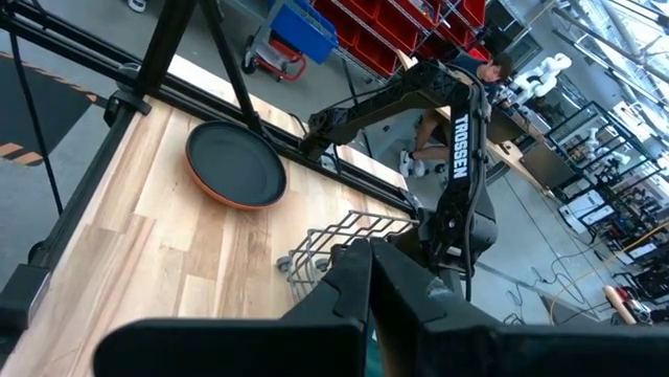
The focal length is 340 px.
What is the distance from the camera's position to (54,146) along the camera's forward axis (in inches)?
46.86

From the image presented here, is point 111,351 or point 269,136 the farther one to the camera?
point 269,136

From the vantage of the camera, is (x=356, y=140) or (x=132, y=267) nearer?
(x=132, y=267)

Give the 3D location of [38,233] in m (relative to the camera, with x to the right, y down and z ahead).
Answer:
(-0.936, 0.133, 1.052)

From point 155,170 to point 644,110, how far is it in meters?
5.85

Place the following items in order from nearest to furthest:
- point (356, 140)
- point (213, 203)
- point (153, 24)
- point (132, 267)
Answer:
1. point (132, 267)
2. point (213, 203)
3. point (153, 24)
4. point (356, 140)

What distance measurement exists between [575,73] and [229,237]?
18.650 feet

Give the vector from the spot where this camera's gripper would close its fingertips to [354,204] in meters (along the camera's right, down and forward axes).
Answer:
(0.036, 0.017, 0.730)

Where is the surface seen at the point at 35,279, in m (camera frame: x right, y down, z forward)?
(-0.283, 0.083, 0.315)

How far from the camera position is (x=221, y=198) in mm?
547

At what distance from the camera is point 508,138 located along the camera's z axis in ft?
8.78

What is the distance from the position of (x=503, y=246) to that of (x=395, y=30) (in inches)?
96.81

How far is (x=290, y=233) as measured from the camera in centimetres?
63.7

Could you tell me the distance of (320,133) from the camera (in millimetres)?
762

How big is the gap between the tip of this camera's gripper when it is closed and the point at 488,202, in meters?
0.40

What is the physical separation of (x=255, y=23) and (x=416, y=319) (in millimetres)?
2690

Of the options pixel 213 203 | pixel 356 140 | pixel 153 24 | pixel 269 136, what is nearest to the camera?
pixel 213 203

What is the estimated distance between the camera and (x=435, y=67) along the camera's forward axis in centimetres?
51.2

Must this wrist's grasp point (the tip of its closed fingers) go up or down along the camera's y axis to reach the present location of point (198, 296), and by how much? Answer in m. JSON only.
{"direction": "down", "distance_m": 0.125}

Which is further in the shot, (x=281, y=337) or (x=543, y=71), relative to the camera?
(x=543, y=71)

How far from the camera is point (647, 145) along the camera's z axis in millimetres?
4382

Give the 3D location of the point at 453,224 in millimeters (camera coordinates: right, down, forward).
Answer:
(149, 44, 431)

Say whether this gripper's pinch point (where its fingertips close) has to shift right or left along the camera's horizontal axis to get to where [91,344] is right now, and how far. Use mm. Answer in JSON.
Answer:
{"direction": "left", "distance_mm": 269}

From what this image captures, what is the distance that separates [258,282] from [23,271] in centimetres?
28.2

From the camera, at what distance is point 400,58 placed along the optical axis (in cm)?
265.3

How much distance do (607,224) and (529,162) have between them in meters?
2.67

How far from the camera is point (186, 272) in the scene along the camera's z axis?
46.6cm
